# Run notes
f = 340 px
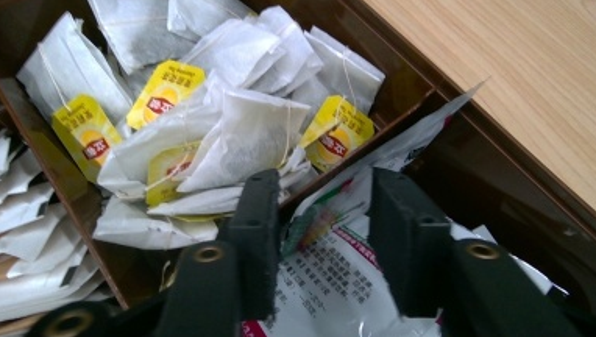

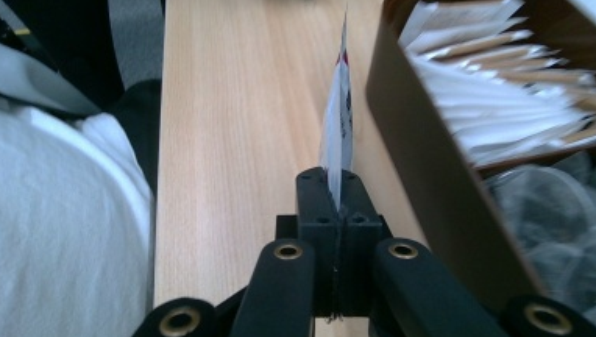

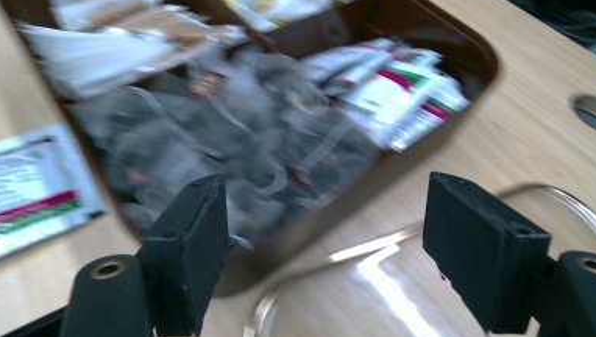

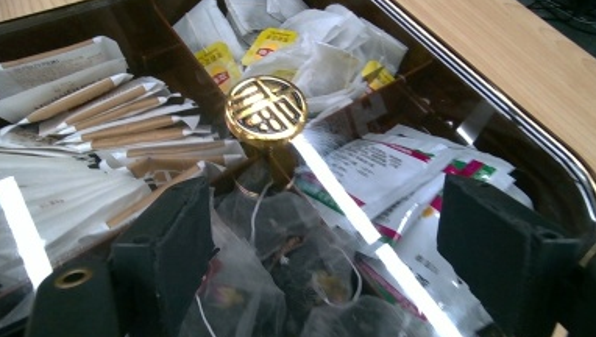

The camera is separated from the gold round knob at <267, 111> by 0.130m.
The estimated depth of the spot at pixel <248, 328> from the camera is 0.120m.
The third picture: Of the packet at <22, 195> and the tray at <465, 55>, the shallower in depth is the packet.
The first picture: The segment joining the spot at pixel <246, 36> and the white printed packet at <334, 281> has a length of 0.098m.
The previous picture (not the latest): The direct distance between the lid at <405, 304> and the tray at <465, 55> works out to 0.183m.
